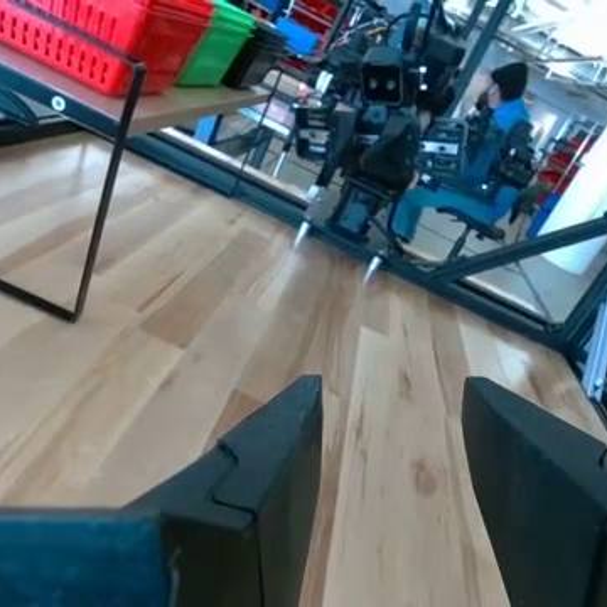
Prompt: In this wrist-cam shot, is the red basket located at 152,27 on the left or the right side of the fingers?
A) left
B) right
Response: A)

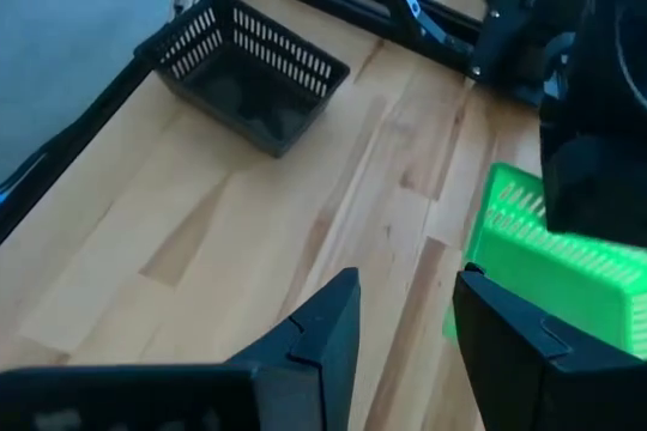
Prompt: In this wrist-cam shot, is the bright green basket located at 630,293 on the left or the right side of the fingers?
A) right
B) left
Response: A)

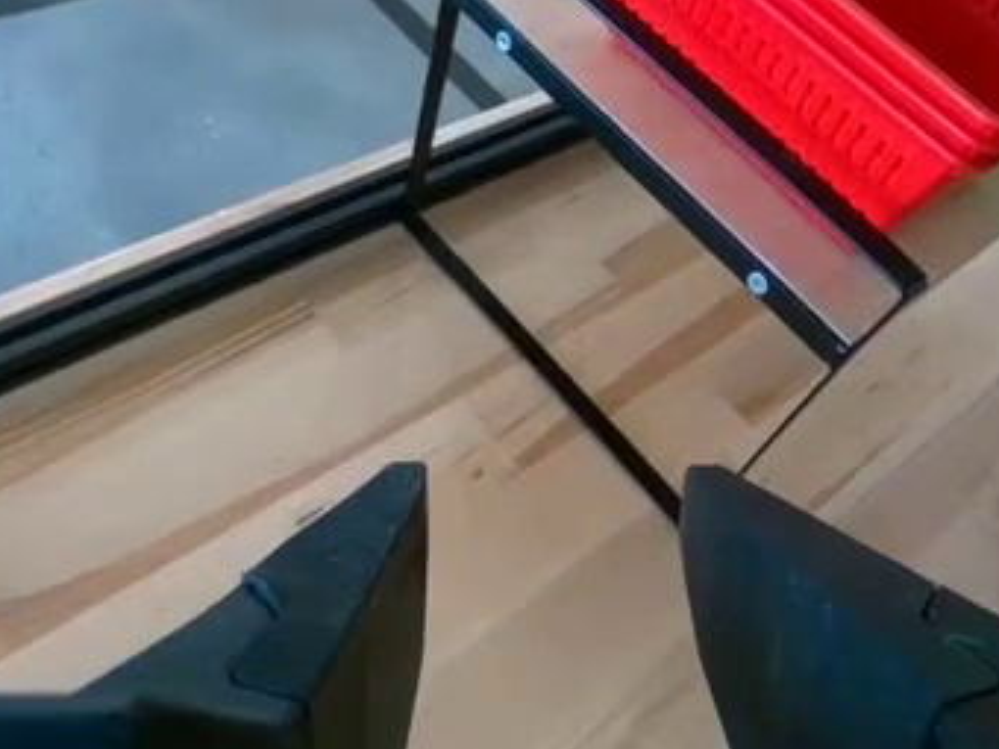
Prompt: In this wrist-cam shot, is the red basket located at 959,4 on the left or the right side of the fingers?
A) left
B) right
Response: B)

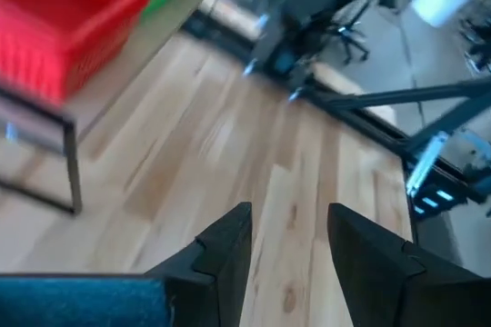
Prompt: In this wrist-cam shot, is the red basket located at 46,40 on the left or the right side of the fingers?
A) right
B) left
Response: B)

